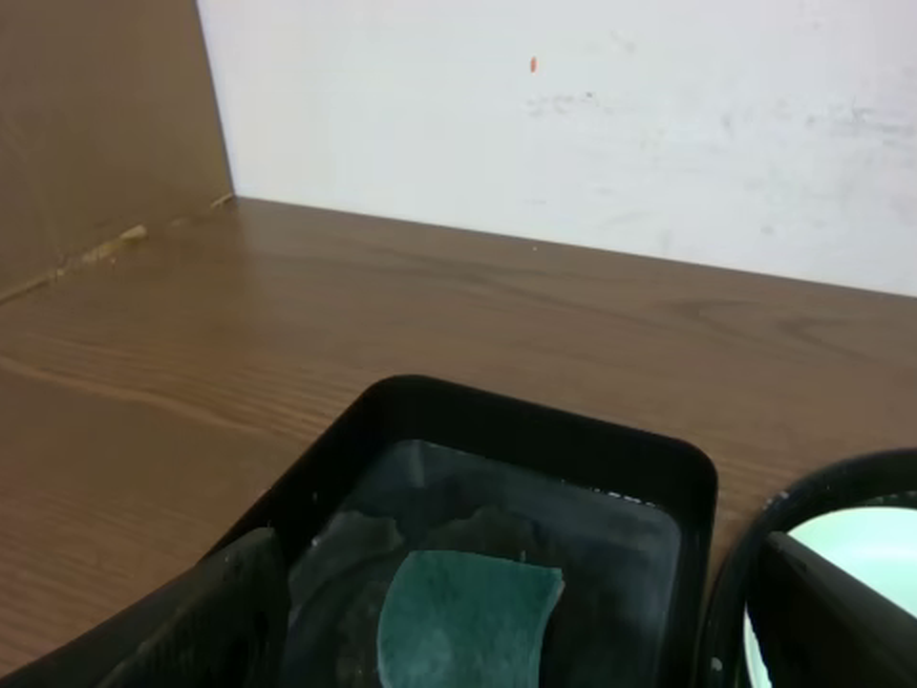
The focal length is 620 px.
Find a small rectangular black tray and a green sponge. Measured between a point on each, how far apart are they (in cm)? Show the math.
Small rectangular black tray: at (442, 450), depth ≈ 35.8 cm
Green sponge: at (470, 602), depth ≈ 23.8 cm
Offset in the image plane ≈ 4.7 cm
Depth offset = 35.8 - 23.8 = 12.0 cm
Straight-line distance = sqrt(offset in the image plane^2 + depth offset^2) = sqrt(4.7^2 + 12.0^2) = 12.9 cm
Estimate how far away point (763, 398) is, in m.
0.416
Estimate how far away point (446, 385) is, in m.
0.345
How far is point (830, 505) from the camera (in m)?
0.320
